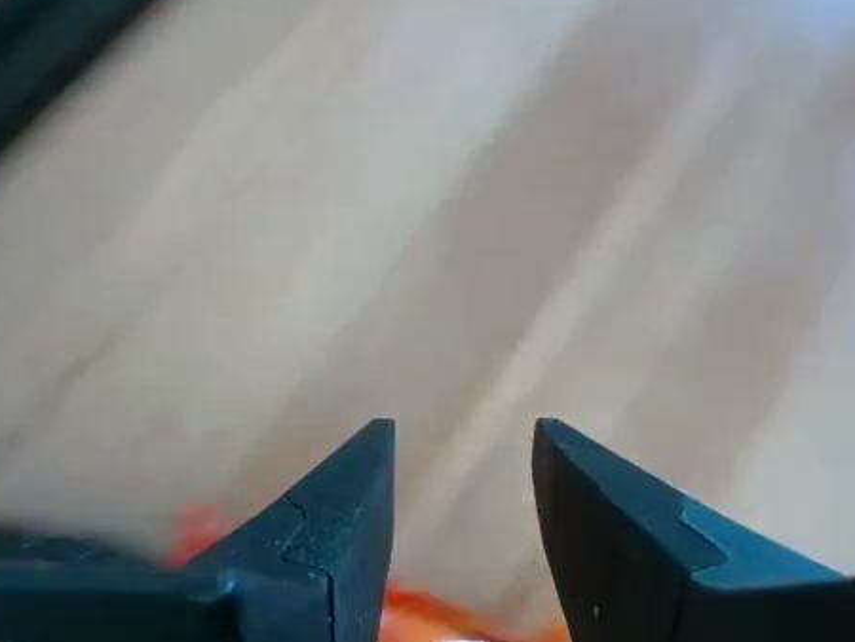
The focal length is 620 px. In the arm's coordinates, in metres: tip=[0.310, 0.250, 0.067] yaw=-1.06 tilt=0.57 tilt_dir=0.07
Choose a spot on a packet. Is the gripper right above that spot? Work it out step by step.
Packet: pixel (445, 631)
Where the gripper would land: (375, 439)
Error right in the image ≈ 0.021 m
Error up in the image ≈ -0.055 m
Image right, in the arm's axes = (cos(yaw), sin(yaw)) = (cos(-1.06), sin(-1.06)) = (0.489, -0.872)
Image up, in the arm's axes = (-sin(yaw), cos(yaw)) = (0.872, 0.489)
Move = error right * image right + error up * image up = 0.021 * (0.489, -0.872) + (-0.055) * (0.872, 0.489) = (-0.038, -0.045) m
Target = tip + move = (0.310, 0.250) + (-0.038, -0.045) = (0.272, 0.205) m
Distance to move = sqrt((-0.038)^2 + (-0.045)^2) = 0.059 m
Lined up (within 0.02 m)? 0.059 >= 0.02, so no
